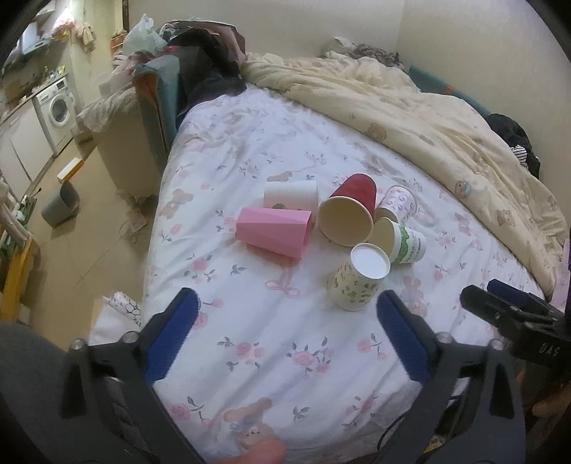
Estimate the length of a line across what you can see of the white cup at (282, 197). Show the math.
Actual size ≈ 8.2 cm
Edges: (264, 196), (318, 201)
Size in pixels = √((318 − 264)² + (201 − 196)²) = 54 px
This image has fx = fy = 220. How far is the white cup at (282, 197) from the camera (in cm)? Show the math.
Depth = focal length × actual size / size in pixels = 220 × 8.2 / 54 = 33.4 cm
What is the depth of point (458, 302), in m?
0.272
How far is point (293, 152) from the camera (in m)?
0.486
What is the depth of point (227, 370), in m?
0.194
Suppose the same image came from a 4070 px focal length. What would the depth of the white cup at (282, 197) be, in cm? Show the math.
Depth = focal length × actual size / size in pixels = 4070 × 8.2 / 54 = 618.0 cm
